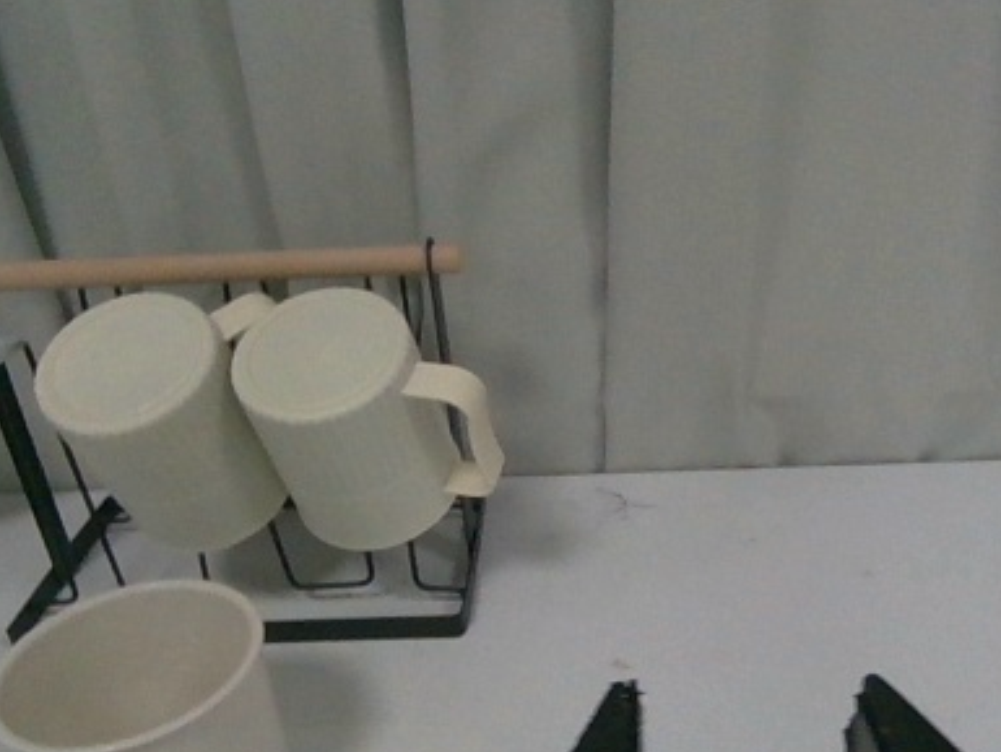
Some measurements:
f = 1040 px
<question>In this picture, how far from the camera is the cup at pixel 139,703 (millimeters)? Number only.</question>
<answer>422</answer>
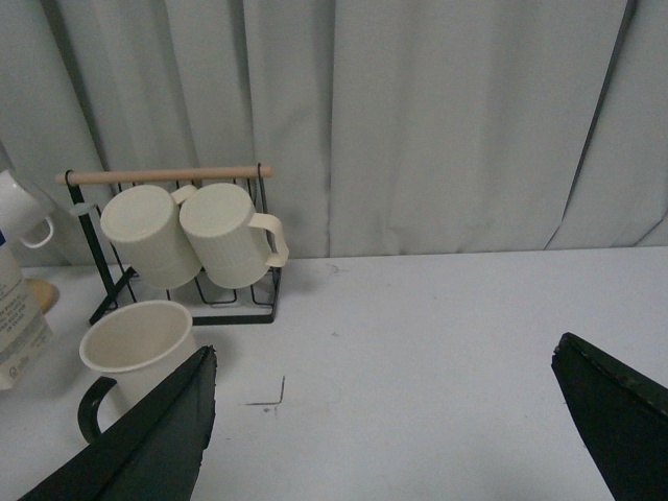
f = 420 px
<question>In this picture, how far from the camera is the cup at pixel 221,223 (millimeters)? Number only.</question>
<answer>412</answer>
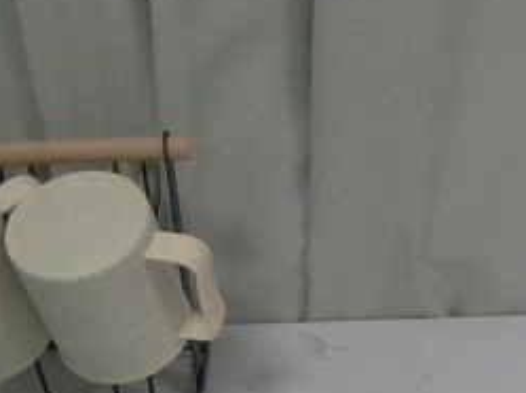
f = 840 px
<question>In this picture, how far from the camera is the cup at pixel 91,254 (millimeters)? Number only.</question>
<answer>413</answer>
